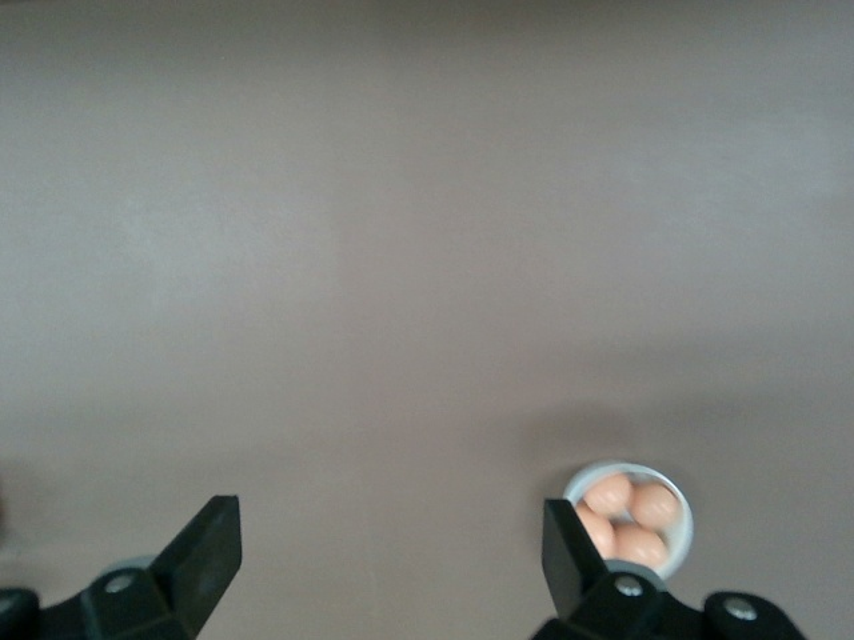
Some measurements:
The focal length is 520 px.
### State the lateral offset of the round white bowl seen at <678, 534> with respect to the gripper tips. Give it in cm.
right by 24.5

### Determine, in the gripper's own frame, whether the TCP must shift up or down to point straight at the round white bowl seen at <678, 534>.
down

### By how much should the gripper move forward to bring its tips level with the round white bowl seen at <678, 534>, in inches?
11.6

